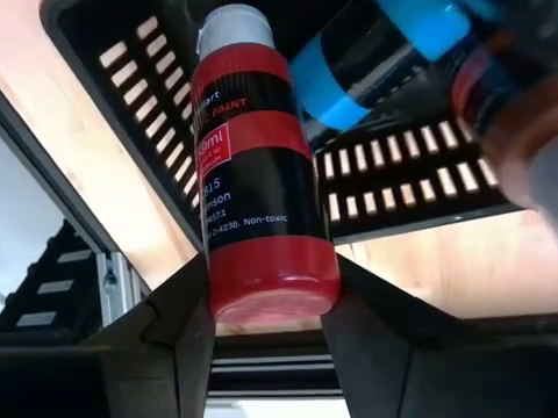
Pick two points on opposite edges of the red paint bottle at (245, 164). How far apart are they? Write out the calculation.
Actual size ≈ 3.1 cm
Endpoints: (196, 171), (312, 156)
Size in the image = √((312 − 196)² + (171 − 156)²) = 117 px
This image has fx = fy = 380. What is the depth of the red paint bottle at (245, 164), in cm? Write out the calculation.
Distance = focal length × actual size ÷ size in the image = 380 × 3.1 ÷ 117 = 10.1 cm
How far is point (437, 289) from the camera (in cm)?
24.5
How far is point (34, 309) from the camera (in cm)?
40.0
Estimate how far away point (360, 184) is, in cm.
16.0
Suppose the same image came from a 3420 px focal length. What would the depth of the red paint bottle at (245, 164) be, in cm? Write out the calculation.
Distance = focal length × actual size ÷ size in the image = 3420 × 3.1 ÷ 117 = 90.6 cm
